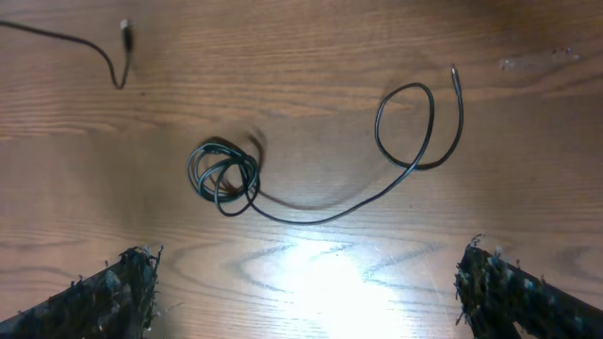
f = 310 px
Q: distance camera point column 188, row 157
I need it in centimetres.
A: 46.3 centimetres
Q: Which sits closer to the camera, point column 442, row 13 or point column 284, row 278, in this frame?
A: point column 442, row 13
Q: Nearer to camera: point column 232, row 298, or point column 566, row 23?
A: point column 566, row 23
